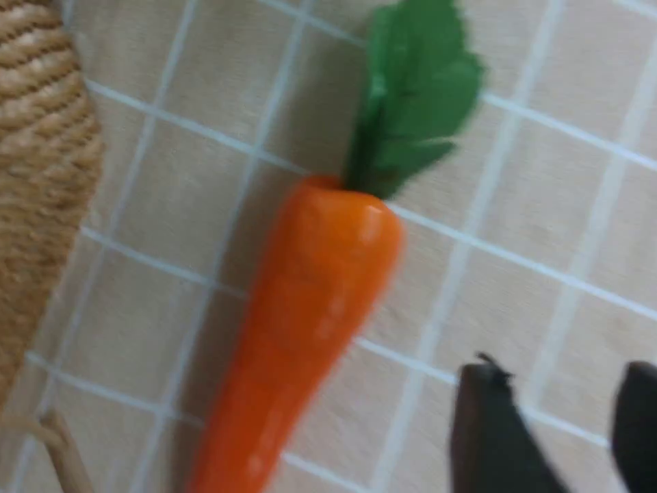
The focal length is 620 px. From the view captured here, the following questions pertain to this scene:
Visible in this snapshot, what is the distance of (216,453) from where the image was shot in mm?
200

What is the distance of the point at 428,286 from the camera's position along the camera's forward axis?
0.22m

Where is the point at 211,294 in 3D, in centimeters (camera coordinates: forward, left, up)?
(22.3, 4.2, -1.7)

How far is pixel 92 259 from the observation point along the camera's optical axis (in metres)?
0.22

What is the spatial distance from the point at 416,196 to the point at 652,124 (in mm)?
85

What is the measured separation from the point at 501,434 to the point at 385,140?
116 millimetres

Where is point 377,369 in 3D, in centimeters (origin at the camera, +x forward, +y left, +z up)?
(22.2, -1.8, -4.4)

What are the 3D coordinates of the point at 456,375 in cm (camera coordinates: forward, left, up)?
(22.1, -4.5, -4.6)

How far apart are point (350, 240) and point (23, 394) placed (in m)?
0.14

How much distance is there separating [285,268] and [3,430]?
12.3cm

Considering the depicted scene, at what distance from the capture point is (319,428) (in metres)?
0.22

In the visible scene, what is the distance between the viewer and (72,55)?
20.8cm

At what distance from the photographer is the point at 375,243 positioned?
18.6cm

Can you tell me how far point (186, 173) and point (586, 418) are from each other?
167mm

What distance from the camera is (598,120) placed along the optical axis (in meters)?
0.22

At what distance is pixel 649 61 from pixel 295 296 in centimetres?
15.0

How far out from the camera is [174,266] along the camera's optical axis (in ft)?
0.73

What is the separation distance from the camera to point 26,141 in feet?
0.52
